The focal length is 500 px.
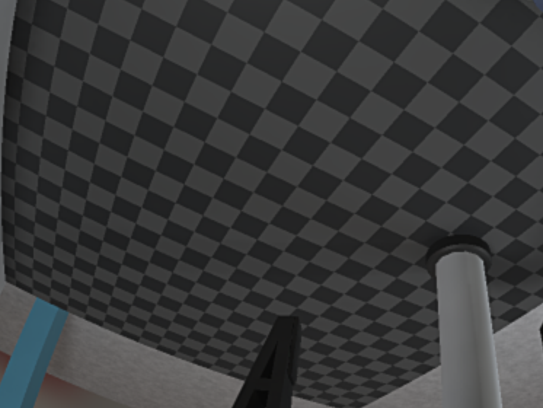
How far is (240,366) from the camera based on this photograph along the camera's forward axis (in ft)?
3.288

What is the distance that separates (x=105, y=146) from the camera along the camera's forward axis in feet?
2.000

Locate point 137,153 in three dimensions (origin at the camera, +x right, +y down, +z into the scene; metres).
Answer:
(-0.170, -0.061, 0.608)

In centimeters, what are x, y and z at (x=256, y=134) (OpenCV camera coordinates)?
(-1.7, -7.7, 55.1)

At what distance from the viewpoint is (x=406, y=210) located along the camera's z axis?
59.3cm

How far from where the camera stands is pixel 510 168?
20.27 inches

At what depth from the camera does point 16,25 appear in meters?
0.501

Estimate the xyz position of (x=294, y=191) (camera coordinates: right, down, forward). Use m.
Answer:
(0.028, -0.015, 0.604)

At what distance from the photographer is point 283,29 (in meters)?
0.452

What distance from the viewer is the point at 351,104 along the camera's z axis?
498 mm

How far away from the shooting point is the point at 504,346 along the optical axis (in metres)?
2.389

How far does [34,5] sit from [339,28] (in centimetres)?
33.7

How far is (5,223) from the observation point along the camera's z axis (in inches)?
31.14
